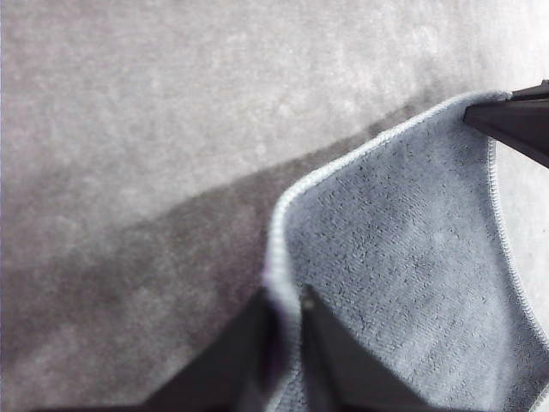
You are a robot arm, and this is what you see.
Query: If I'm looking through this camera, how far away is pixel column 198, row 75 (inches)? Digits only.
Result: 5.3
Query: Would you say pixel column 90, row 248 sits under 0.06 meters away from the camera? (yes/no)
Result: No
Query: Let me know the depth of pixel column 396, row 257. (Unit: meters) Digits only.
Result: 0.200
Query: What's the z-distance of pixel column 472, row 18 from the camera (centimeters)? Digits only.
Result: 31.2
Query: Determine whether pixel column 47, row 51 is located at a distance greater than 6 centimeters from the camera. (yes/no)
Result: Yes
